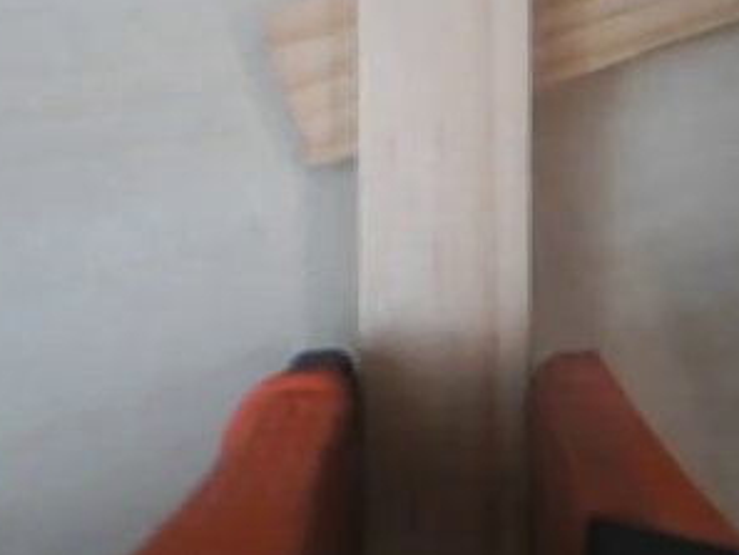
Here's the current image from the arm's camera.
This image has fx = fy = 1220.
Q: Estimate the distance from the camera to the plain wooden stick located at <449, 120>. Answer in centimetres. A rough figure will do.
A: Maybe 11 centimeters.
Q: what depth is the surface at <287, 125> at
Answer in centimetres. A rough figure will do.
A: About 13 centimeters from the camera.
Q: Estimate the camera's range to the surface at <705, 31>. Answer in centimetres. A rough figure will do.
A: Maybe 13 centimeters.
